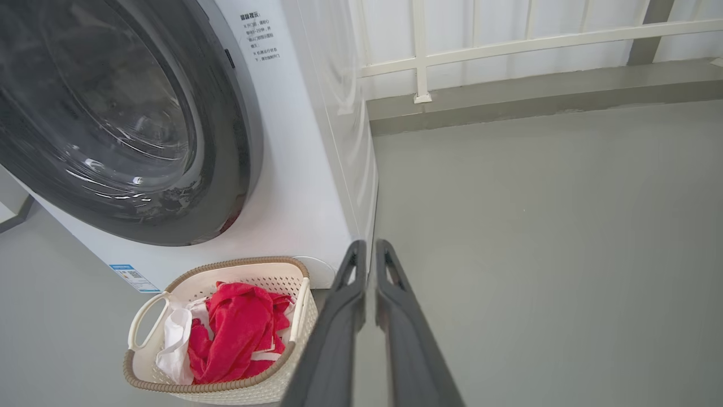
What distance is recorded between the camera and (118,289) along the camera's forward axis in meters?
0.737

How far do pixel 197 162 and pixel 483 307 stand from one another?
0.523m

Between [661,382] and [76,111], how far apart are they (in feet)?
3.202

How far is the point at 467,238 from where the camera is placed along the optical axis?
0.639m

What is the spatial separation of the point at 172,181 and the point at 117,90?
14.8 centimetres

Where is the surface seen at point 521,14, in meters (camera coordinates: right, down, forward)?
(0.594, -0.698, 0.995)

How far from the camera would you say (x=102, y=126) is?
0.446m

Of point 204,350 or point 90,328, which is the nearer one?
point 204,350

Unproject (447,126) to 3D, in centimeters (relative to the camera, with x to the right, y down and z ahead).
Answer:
(33.6, -29.7, 106.9)

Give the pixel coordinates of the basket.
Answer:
[141,322]

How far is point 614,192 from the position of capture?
648 millimetres

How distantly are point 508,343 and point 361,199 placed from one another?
35.9 cm

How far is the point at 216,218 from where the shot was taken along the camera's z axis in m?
0.413

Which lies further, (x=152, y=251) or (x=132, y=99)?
(x=152, y=251)

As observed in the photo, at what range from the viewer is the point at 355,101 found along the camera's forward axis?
58.9cm

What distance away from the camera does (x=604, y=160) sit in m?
0.745

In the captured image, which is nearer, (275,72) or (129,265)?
(275,72)

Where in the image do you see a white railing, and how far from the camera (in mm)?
[510, 47], 1017 mm

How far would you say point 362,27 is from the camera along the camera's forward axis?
1047 mm
